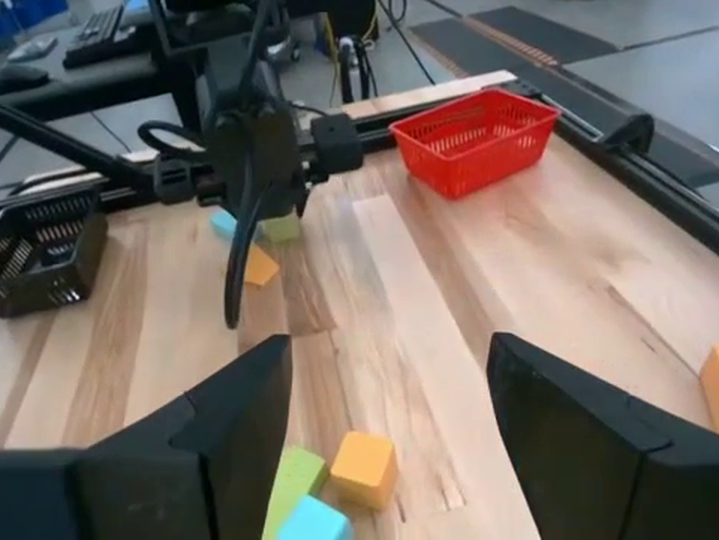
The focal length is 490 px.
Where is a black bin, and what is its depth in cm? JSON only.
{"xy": [29, 275], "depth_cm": 44.0}
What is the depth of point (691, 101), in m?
2.473
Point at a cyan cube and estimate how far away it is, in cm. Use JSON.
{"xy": [315, 512], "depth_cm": 25.8}
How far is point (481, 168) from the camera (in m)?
0.504
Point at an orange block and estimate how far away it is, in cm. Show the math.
Pixel: (364, 464)
Opposite edges: (353, 500), (379, 436)
Size in the image = sqrt((379 - 353)^2 + (500 - 436)^2) = 69 px
Actual size: about 3.8 cm
Depth = focal length * actual size / size in the image = 490 * 3.8 / 69 = 27.0 cm
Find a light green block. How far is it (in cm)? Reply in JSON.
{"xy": [301, 471], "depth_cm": 29.1}
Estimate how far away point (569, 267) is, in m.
0.415
